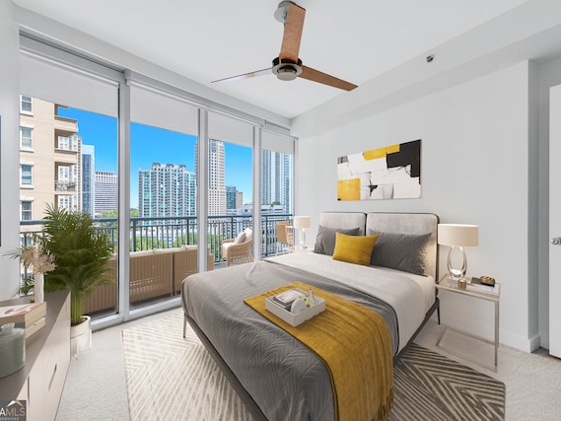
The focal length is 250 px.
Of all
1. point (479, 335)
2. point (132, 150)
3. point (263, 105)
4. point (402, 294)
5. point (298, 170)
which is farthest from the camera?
point (298, 170)

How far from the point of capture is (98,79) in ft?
8.93

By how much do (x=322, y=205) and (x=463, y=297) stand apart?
7.72ft

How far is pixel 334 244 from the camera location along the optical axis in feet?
11.3

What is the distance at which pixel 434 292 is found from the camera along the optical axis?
2.57 metres

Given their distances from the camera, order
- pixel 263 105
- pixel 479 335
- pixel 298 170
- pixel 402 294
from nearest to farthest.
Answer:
pixel 402 294 < pixel 479 335 < pixel 263 105 < pixel 298 170

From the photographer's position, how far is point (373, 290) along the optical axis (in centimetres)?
199

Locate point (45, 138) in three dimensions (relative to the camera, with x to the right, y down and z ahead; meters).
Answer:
(-2.46, -0.76, 2.62)

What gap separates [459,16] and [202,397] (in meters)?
3.70

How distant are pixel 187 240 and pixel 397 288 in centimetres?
348

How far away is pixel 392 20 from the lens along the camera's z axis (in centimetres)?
225

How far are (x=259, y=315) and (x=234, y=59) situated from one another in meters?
2.71

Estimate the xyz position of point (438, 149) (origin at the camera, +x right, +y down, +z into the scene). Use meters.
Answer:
(1.82, -0.71, 2.92)

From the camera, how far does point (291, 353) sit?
123 cm

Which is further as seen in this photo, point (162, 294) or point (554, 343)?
point (162, 294)

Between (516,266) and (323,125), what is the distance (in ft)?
9.91

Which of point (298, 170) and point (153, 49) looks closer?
point (153, 49)

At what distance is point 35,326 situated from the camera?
4.57 ft

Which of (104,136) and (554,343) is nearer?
(554,343)

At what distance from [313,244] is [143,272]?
9.01ft

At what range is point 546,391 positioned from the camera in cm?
180

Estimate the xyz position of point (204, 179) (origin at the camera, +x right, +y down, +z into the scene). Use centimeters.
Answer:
(-108, -43, 356)

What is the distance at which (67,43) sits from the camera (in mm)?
2361
